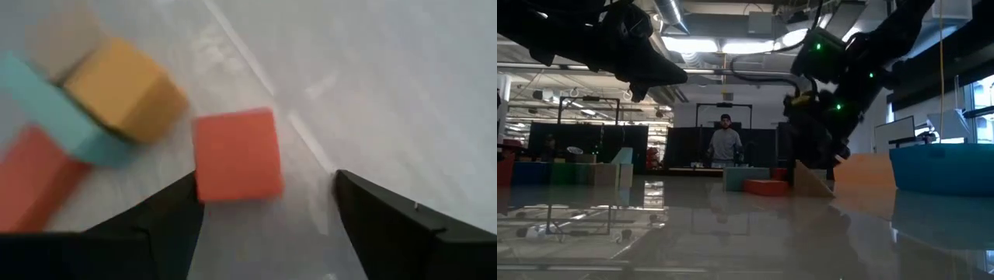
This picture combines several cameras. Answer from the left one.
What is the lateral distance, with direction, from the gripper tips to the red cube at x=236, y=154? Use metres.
Left 0.015 m

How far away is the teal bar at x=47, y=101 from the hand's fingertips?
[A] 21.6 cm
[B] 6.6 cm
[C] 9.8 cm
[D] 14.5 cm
C

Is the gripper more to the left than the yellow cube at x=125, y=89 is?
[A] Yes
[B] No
B

